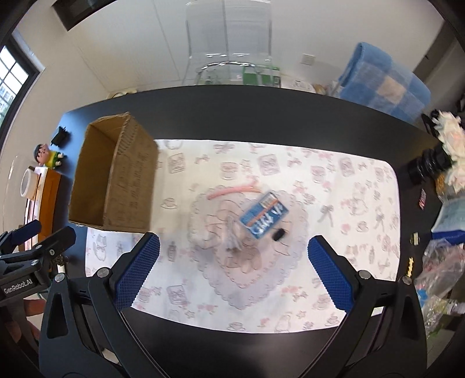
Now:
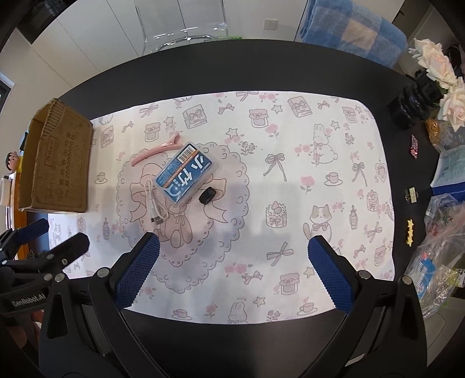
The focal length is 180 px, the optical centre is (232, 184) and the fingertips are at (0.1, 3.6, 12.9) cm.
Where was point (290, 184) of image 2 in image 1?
[334, 229]
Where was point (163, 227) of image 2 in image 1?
[235, 256]
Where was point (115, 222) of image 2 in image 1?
[184, 247]
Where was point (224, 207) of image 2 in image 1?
[288, 243]
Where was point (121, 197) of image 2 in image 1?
[193, 226]
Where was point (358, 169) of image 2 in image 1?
[379, 219]
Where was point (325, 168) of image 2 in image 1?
[358, 218]
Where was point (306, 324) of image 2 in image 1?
[328, 333]
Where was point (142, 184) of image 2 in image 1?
[219, 217]
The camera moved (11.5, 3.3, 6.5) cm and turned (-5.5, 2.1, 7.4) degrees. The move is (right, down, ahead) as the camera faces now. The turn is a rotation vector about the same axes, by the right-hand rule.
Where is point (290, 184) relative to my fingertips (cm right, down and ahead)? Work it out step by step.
Match in image 1: (334, 229)
Lens distortion: too large to triangulate
Estimated depth ~ 25.7 cm
Right of the camera ~ 8.6 cm
Down from the camera ~ 0.0 cm
Offset = (right, down, depth) - fingertips = (8.6, 0.0, 25.7) - (0.1, 3.6, 12.9) = (8.5, -3.6, 12.8) cm
Between the fingers? no
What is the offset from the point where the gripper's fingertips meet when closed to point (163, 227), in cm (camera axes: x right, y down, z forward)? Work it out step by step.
Match in image 1: (235, 256)
Lens distortion: too large to triangulate
Estimated depth ~ 25.3 cm
Right of the camera ~ -10.6 cm
Down from the camera ~ 6.5 cm
Offset = (right, down, depth) - fingertips = (-10.6, 6.5, 25.3) - (0.1, 3.6, 12.9) = (-10.7, 2.9, 12.4) cm
Between the fingers? no
